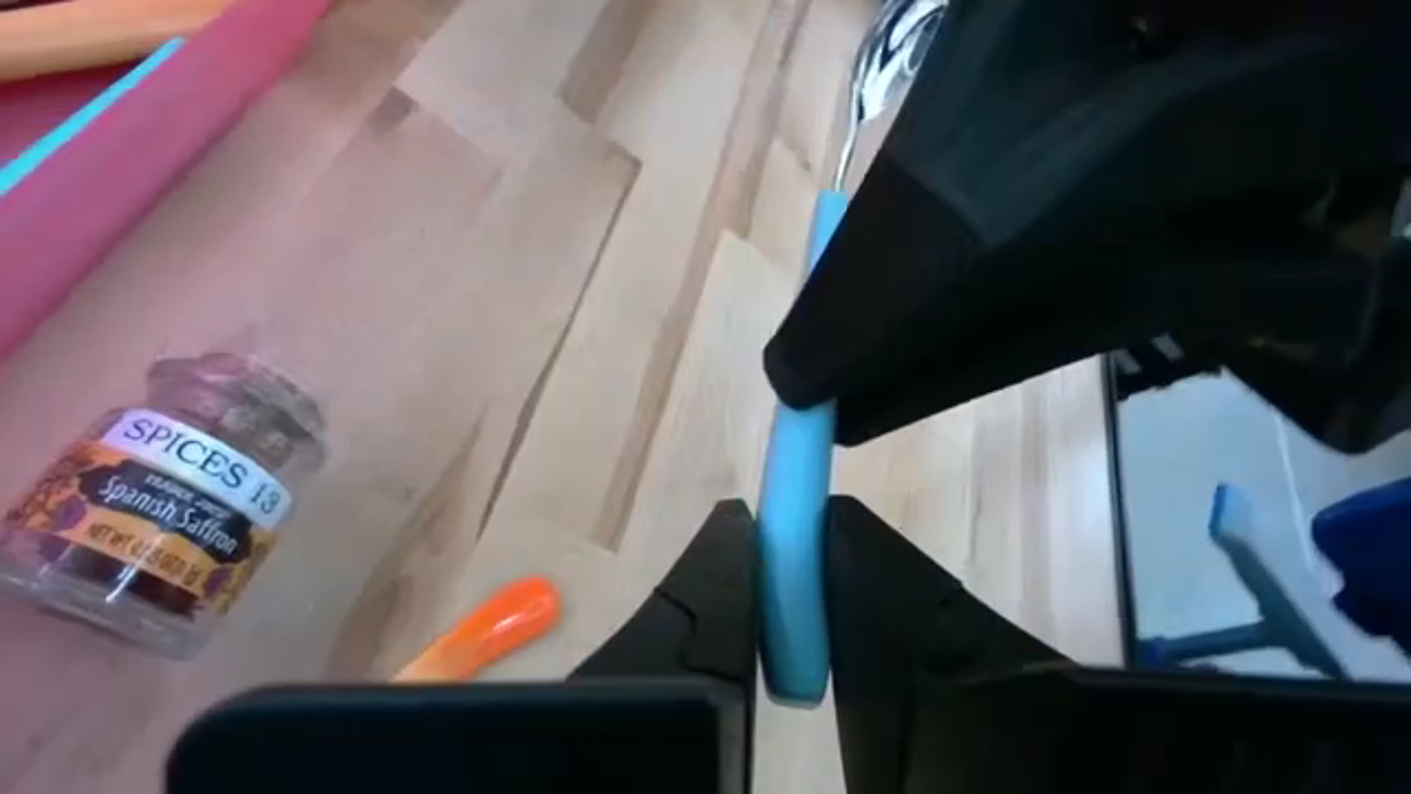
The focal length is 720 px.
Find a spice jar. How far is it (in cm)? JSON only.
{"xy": [164, 497], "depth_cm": 13.1}
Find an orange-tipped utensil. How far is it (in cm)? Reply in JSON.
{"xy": [477, 629], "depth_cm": 19.5}
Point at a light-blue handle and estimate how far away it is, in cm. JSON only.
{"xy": [796, 477], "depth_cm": 10.1}
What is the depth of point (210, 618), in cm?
13.7
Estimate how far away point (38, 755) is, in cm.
14.0
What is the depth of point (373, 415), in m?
0.199
